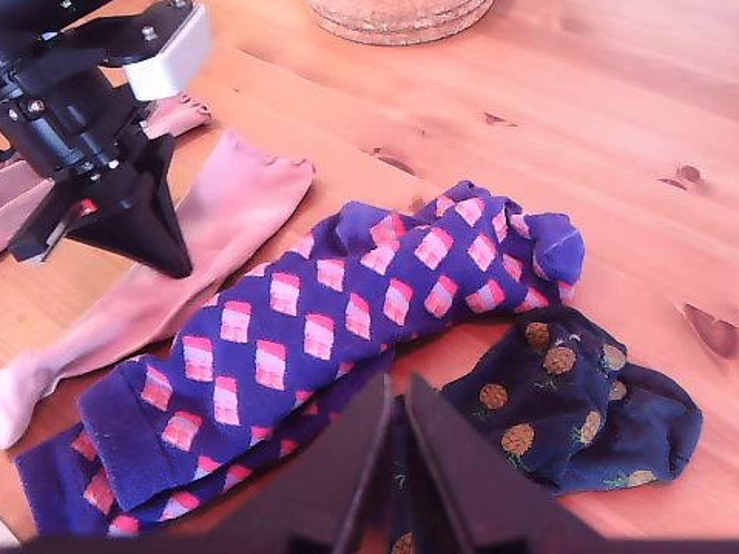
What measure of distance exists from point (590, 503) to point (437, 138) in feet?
0.951

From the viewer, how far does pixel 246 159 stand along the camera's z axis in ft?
1.633

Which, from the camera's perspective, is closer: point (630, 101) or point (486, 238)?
point (486, 238)

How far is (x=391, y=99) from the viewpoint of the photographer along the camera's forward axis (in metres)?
0.561

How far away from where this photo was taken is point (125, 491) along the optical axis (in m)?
0.314

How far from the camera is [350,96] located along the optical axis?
568 millimetres

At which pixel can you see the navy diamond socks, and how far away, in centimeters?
(330, 324), 34.9 centimeters

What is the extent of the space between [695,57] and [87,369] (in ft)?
1.698

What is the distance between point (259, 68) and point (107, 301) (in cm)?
27.8

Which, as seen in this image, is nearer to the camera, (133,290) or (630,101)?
(133,290)

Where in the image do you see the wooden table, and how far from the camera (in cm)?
[685,76], 55.5 cm

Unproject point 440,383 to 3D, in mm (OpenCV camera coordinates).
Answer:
(39, 58, 381)

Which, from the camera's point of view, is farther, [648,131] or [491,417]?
[648,131]

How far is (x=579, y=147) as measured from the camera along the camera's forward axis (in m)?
0.506

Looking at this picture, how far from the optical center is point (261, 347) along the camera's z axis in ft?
1.112

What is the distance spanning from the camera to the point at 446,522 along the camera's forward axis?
88 mm

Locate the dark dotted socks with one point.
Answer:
[579, 400]

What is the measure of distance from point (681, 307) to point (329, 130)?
28.4 centimetres

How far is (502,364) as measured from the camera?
355mm

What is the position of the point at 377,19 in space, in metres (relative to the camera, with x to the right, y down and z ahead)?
(0.007, -0.225, 0.601)
